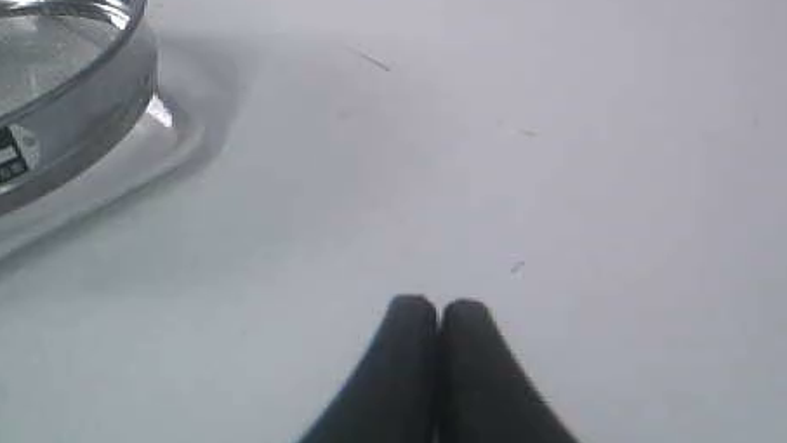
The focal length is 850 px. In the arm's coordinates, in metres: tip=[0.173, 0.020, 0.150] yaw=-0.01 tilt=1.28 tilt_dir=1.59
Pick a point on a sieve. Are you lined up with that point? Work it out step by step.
Sieve: pixel (7, 72)
Going straight down, the gripper lands: below the image
Gap right in the image ~ -0.246 m
Gap up in the image ~ 0.324 m
Image right, in the arm's axes = (cos(yaw), sin(yaw)) = (cos(-0.01), sin(-0.01)) = (1.000, -0.010)
Image up, in the arm's axes = (-sin(yaw), cos(yaw)) = (0.010, 1.000)
Move = gap right * image right + gap up * image up = -0.246 * (1.000, -0.010) + 0.324 * (0.010, 1.000) = (-0.243, 0.326) m
New position = tip + move = (0.173, 0.020) + (-0.243, 0.326) = (-0.070, 0.346) m
Length of the move = sqrt((-0.243)**2 + 0.326**2) = 0.407 m
Lined up (within 0.02 m)? 0.407 >= 0.02, so no
